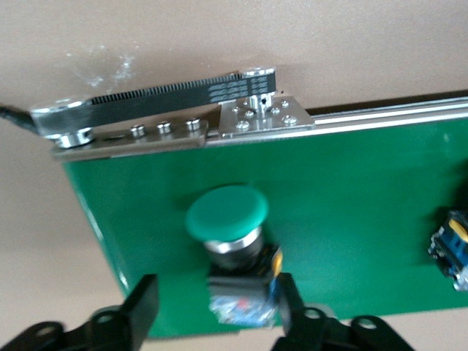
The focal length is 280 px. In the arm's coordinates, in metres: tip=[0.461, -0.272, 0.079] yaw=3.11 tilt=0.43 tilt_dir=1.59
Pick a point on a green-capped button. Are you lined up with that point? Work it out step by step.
Green-capped button: at (226, 213)
Spot straight below the gripper: (218, 285)
Error right in the picture ≈ 0.007 m
Error up in the picture ≈ 0.046 m
Picture right, in the arm's axes = (cos(yaw), sin(yaw)) = (cos(3.11), sin(3.11)) = (-1.000, 0.032)
Picture up, in the arm's axes = (-sin(yaw), cos(yaw)) = (-0.032, -1.000)
Move = error right * picture right + error up * picture up = 0.007 * (-1.000, 0.032) + 0.046 * (-0.032, -1.000) = (-0.008, -0.046) m
Goal = tip + move = (0.461, -0.272) + (-0.008, -0.046) = (0.453, -0.318) m
Length of the move = sqrt((-0.008)^2 + (-0.046)^2) = 0.047 m
Lined up (within 0.02 m)? 0.047 >= 0.02, so no
